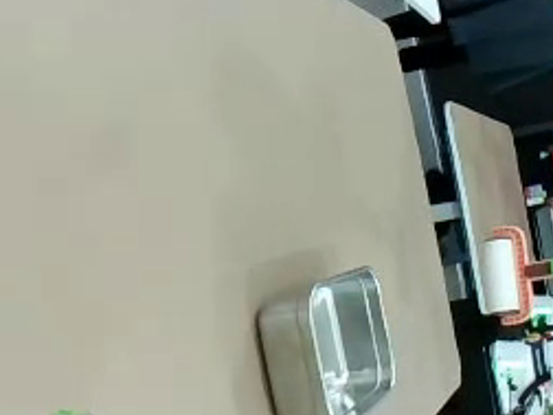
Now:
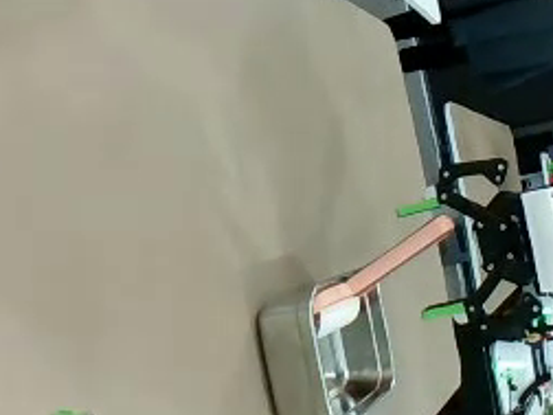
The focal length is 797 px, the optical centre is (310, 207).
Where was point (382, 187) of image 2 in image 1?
[381, 188]
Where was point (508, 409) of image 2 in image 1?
[507, 409]
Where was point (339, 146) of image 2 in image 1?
[338, 146]
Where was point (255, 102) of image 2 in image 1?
[254, 102]
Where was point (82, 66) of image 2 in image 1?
[81, 68]
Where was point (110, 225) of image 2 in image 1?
[110, 226]
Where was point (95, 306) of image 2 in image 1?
[94, 307]
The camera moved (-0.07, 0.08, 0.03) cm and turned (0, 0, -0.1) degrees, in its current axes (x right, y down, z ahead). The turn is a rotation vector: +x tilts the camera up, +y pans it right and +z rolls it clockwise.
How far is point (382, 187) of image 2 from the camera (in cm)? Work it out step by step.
Match in image 1: (381, 188)
Lens distortion: small
Corrected for the turn = (381, 188) rotated by (0, 0, 0.1) degrees = (381, 188)
Parallax in x = 381 - 382 = -1 px, too small to triangulate
Depth ~ 105.4 cm
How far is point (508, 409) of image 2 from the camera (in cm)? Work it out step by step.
Match in image 1: (507, 409)
Lens distortion: too large to triangulate
Depth ~ 215.7 cm
